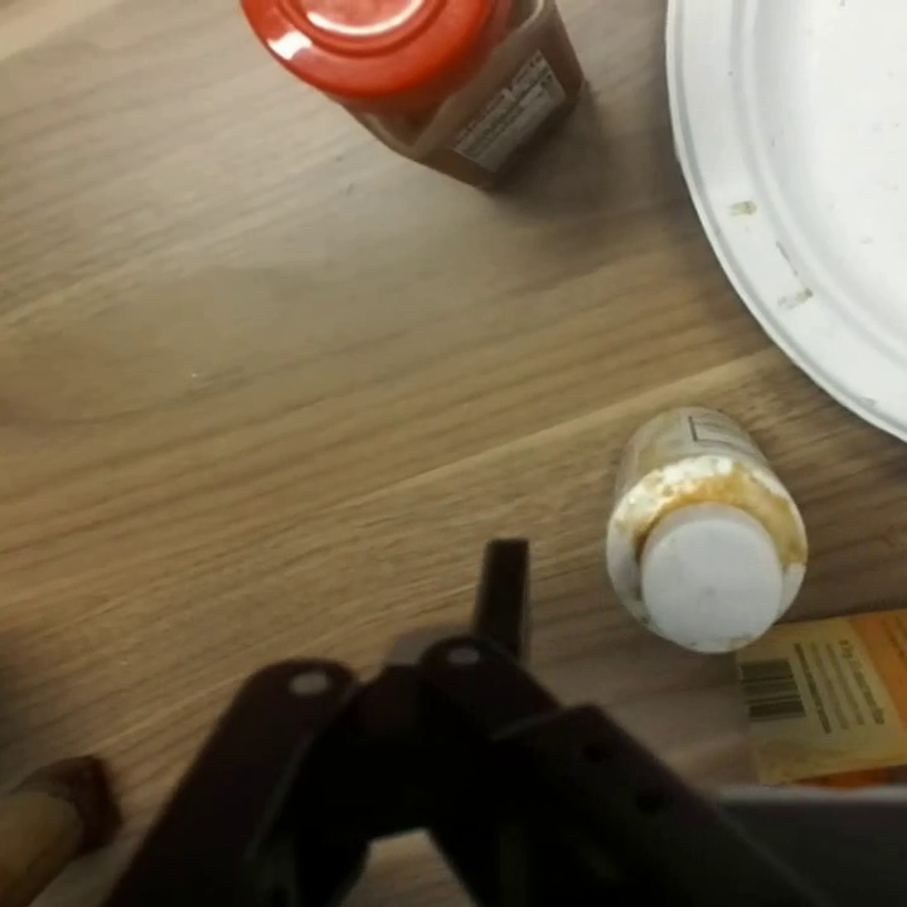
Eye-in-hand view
Query: Tell me whether the red-capped spice jar @ x=451, y=71 is left or right of the round white cap @ x=709, y=562 in the image.
a. left
b. right
Result: a
Query: Is the round white cap @ x=709, y=562 wider than a width of 6 cm?
a. Yes
b. No
Result: b
Query: Which vertical direction in the frame gets the round white cap @ x=709, y=562 over to the red-capped spice jar @ x=451, y=71?
a. up
b. down
Result: a
